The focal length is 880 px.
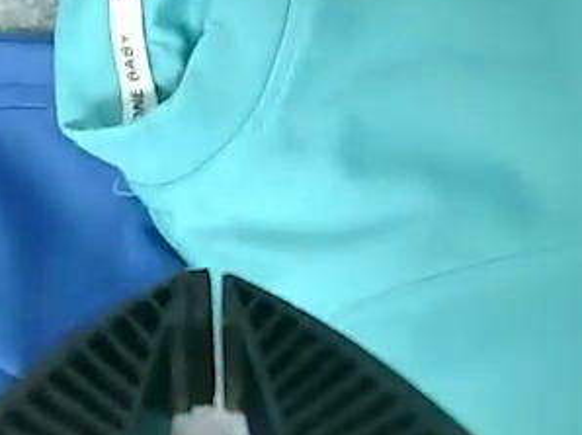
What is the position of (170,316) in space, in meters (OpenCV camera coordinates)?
(-0.016, 0.013, 0.120)

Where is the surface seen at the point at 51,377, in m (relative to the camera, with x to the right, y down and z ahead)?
(-0.029, 0.019, 0.107)

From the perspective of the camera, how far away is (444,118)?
20.4cm

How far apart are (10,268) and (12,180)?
0.082 ft

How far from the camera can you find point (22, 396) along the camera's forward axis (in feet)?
0.337

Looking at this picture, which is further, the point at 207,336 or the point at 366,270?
the point at 366,270

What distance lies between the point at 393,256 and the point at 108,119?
0.078 metres

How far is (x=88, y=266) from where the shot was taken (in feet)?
0.724

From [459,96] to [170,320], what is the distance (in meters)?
0.109

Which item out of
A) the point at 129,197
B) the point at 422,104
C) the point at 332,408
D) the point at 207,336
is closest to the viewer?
the point at 332,408

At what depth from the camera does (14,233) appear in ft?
0.730

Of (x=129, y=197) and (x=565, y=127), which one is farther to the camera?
(x=129, y=197)

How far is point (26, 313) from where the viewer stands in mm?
212

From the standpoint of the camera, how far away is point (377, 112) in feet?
0.664

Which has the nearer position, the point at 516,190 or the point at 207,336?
the point at 207,336

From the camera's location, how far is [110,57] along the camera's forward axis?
0.699ft

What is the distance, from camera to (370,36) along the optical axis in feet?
0.650

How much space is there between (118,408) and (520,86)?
0.445ft

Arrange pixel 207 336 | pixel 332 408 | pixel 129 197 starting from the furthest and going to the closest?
pixel 129 197 > pixel 207 336 > pixel 332 408

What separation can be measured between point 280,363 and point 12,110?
0.146m

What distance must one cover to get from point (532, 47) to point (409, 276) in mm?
61

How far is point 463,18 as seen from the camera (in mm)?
199

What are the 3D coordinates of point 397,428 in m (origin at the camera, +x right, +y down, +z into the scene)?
(0.012, 0.023, 0.099)
